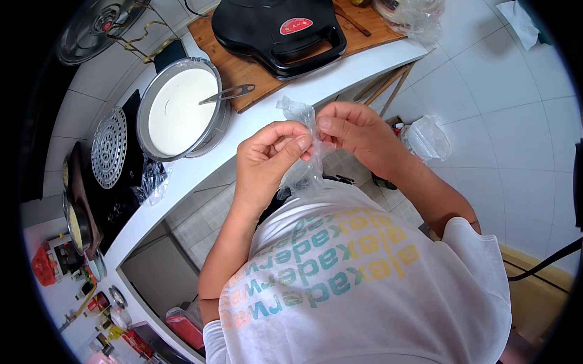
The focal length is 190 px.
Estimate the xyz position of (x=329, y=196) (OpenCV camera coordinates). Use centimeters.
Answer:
(4.0, 1.9, 31.0)

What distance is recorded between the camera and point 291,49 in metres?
0.351

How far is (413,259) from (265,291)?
15.1cm

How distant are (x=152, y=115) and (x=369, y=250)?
2.043ft

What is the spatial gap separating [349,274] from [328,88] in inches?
19.86

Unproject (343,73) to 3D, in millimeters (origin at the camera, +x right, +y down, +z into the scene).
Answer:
(116, -345, 492)

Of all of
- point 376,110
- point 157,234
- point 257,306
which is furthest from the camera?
point 376,110

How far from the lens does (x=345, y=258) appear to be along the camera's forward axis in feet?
0.551

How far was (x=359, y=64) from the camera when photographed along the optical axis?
1.624ft

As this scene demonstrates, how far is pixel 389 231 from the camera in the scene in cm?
17.9

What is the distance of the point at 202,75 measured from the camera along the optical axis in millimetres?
394

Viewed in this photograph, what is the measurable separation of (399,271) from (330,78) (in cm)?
53.4

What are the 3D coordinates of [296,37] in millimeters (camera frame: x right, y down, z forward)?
(-20, -340, 329)

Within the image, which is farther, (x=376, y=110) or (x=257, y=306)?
(x=376, y=110)

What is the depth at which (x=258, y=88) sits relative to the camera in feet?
1.463

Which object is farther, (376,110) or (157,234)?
(376,110)

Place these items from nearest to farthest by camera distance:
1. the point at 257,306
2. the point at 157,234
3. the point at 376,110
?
the point at 257,306 < the point at 157,234 < the point at 376,110

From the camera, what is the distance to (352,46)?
449 mm

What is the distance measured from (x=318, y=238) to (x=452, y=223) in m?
0.176

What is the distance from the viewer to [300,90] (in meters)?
0.495

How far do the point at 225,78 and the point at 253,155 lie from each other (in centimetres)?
42.9

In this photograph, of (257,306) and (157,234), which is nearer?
(257,306)

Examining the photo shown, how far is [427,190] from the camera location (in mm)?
191
